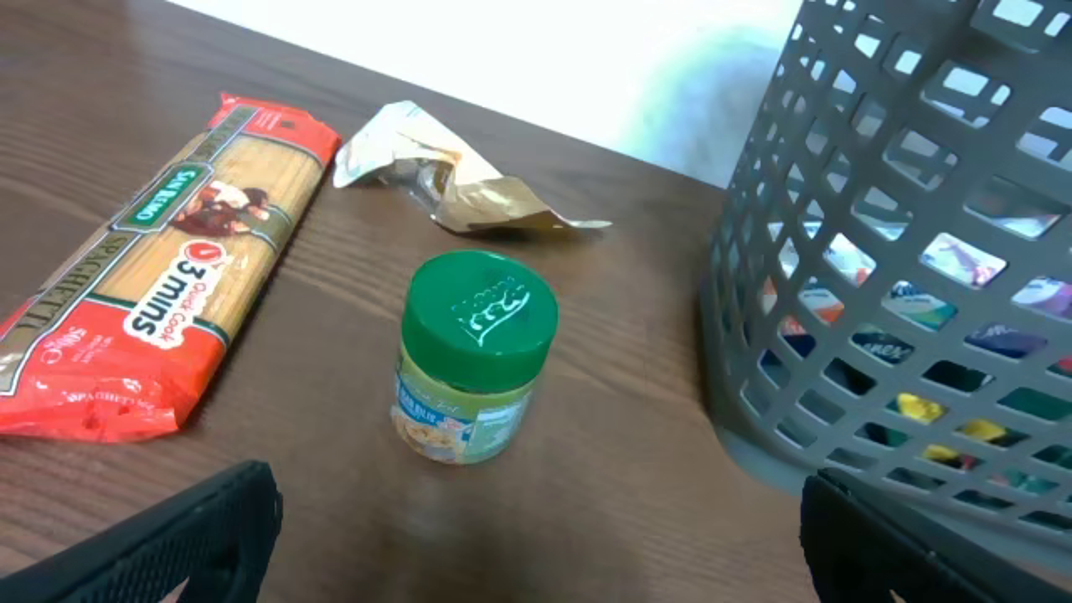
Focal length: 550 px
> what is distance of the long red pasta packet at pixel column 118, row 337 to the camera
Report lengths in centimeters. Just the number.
23.3
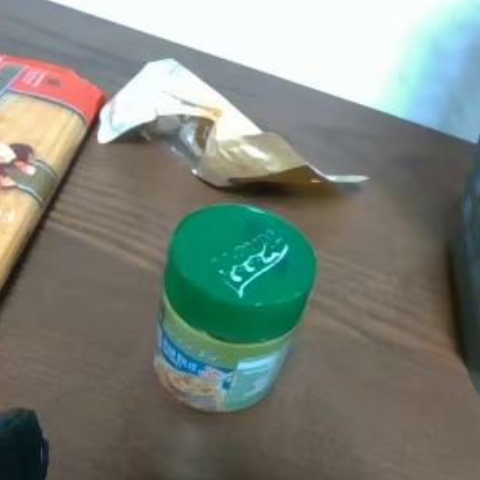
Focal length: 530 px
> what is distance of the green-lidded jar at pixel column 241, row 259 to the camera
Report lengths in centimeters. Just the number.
22.7
